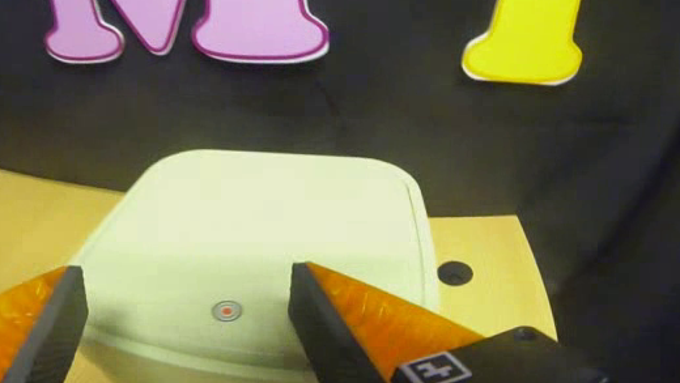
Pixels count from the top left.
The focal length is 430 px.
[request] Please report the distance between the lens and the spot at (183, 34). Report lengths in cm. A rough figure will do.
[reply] Depth: 40 centimeters.
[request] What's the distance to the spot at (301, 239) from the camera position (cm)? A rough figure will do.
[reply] Close to 24 centimeters.
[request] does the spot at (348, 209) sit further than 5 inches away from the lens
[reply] Yep.
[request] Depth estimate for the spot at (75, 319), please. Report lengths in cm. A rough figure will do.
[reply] I'd estimate 12 centimeters.
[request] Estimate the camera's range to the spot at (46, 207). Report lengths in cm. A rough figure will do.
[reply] Looks like 60 centimeters.
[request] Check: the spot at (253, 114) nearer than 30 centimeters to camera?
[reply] Nope.
